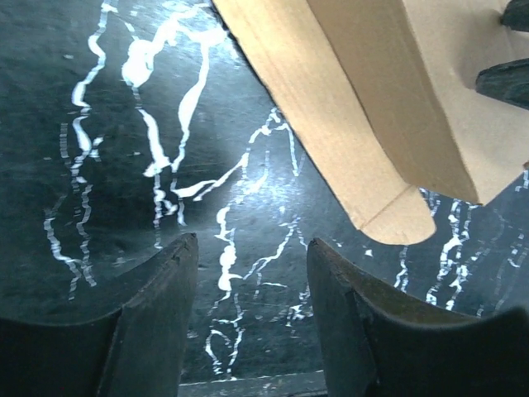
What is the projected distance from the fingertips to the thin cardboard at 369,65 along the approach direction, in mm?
79mm
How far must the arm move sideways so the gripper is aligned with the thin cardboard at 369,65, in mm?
57mm right
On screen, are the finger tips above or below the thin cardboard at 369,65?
below
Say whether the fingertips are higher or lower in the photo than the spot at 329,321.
higher
